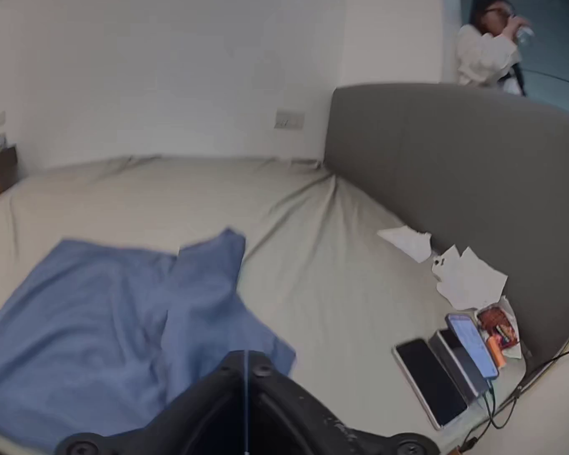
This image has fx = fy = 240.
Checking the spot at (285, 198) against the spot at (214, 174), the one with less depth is the spot at (285, 198).
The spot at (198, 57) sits 43 in from the camera.
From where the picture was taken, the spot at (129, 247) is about 20 in away.
